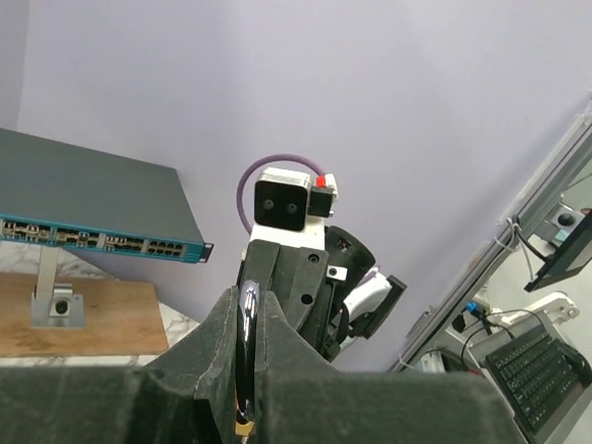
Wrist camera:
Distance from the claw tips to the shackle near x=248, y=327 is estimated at 30 millimeters.
